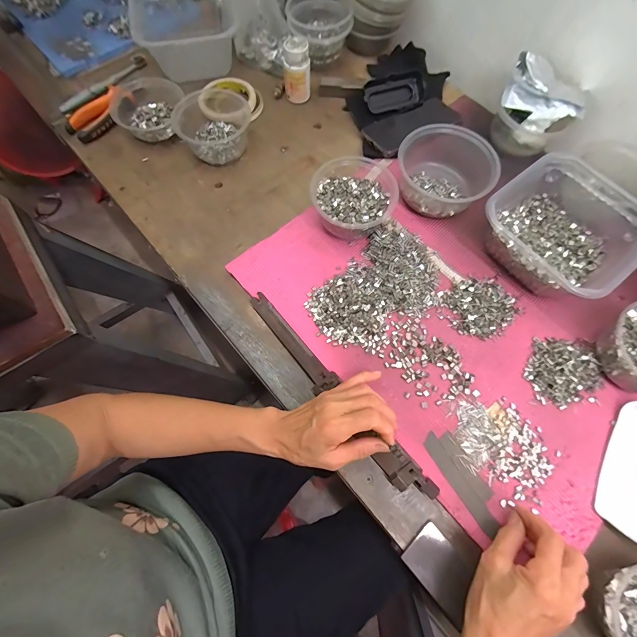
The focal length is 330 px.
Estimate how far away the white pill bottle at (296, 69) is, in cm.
56.3
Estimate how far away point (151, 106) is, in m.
0.52
